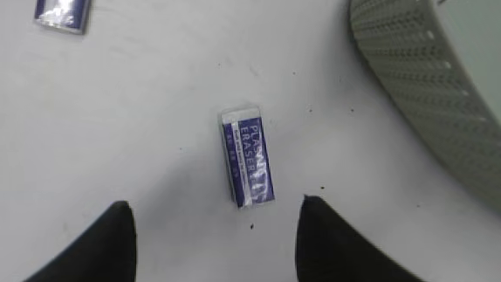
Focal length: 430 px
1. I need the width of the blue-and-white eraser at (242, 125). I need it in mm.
21 millimetres
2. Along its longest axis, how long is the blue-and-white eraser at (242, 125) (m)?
0.049 metres
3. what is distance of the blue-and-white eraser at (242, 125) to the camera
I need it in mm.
216 millimetres
